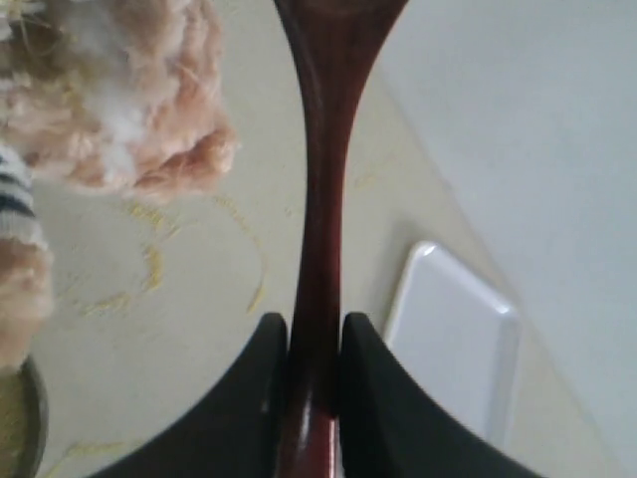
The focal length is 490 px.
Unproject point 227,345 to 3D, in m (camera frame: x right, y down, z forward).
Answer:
(-0.068, 0.098, 0.379)

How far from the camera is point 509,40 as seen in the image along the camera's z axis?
44.8 centimetres

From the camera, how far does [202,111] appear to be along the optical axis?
0.215 meters

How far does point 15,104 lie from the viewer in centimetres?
17.6

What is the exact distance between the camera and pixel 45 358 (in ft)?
1.014

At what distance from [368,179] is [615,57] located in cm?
23.3

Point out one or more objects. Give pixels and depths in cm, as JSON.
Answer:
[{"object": "teddy bear", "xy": [119, 110], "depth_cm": 19.0}, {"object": "wooden spoon", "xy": [320, 199], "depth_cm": 10.8}]

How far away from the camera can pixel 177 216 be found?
0.376 m

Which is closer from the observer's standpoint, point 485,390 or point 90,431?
point 90,431

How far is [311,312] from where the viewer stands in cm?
10.6

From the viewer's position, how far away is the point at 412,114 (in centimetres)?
55.9

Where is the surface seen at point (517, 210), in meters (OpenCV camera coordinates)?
(0.223, -0.008, 0.546)

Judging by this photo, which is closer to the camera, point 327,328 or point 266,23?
point 327,328

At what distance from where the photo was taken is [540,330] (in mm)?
616

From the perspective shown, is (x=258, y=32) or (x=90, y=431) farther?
(x=258, y=32)

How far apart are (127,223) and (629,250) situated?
1.528ft

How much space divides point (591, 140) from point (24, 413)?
18.91 inches

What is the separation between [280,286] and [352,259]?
0.086 meters
